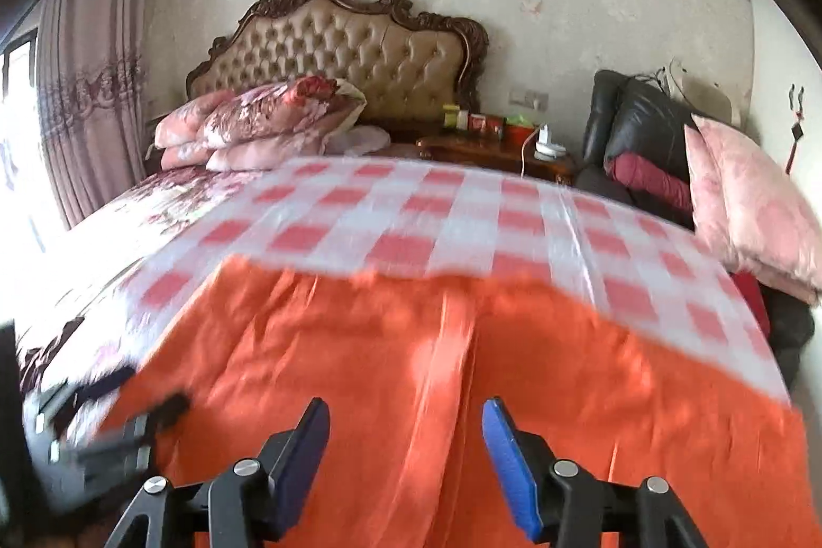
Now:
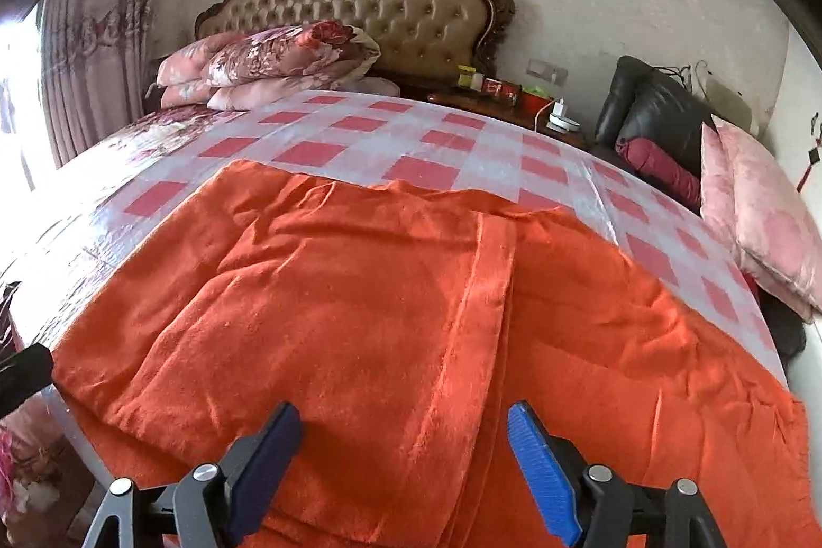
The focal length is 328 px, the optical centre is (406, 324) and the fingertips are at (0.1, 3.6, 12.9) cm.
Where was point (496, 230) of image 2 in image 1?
[458, 315]
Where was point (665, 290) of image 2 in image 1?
[633, 337]
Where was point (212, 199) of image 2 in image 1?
[214, 299]
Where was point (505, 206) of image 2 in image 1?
[472, 283]
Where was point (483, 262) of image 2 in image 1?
[444, 348]
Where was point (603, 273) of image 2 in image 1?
[568, 334]
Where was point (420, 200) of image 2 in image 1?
[392, 289]
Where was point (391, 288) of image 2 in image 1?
[368, 378]
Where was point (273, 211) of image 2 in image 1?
[268, 310]
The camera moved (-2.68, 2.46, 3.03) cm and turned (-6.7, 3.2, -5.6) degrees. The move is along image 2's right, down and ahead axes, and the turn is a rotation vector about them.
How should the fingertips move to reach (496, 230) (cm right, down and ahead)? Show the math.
In image 1: (458, 315)
Lens distortion: too large to triangulate
Depth ≈ 17.9 cm
Right of the camera ≈ 5.2 cm
Down from the camera ≈ -5.4 cm
Offset = (right, down, depth) - fingertips = (5.2, -5.4, 17.9) - (0.1, 3.6, 12.9) = (5.1, -9.0, 5.0) cm
Between the fingers? no
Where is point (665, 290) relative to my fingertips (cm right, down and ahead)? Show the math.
In image 1: (633, 337)
Lens distortion: too large to triangulate
Depth ≈ 16.5 cm
Right of the camera ≈ 17.1 cm
Down from the camera ≈ -2.2 cm
Offset = (right, down, depth) - fingertips = (17.1, -2.2, 16.5) - (0.1, 3.6, 12.9) = (17.0, -5.8, 3.6) cm
Between the fingers? no
